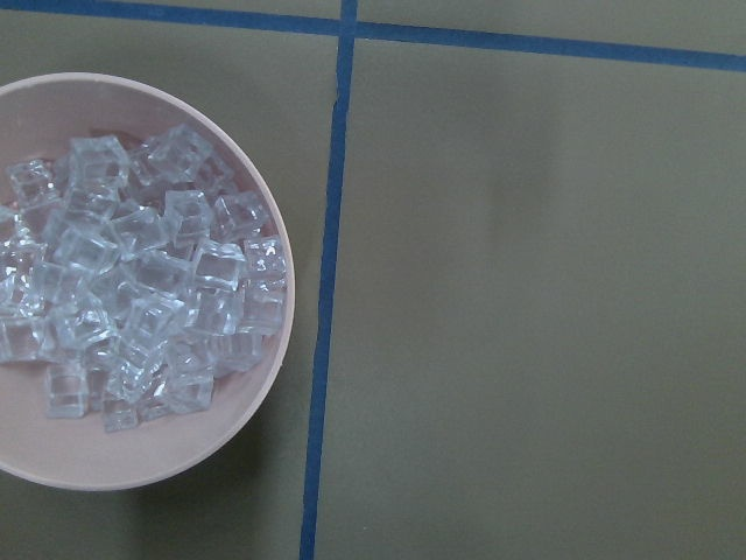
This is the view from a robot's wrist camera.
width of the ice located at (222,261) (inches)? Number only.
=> 1.1
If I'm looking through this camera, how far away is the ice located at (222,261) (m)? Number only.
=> 0.298
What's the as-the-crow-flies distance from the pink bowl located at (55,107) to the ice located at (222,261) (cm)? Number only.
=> 11.1
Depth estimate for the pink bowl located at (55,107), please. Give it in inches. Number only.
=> 10.6
